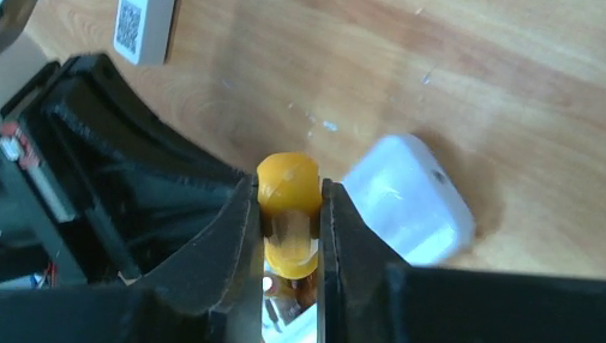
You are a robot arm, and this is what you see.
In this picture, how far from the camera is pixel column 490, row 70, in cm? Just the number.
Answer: 18.2
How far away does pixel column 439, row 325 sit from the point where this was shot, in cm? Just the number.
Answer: 3.4
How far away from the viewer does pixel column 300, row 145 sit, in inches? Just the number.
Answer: 10.0
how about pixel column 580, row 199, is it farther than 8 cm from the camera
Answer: Yes.
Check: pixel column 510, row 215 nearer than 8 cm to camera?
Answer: No.
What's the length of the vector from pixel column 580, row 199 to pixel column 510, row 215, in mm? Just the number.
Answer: 24
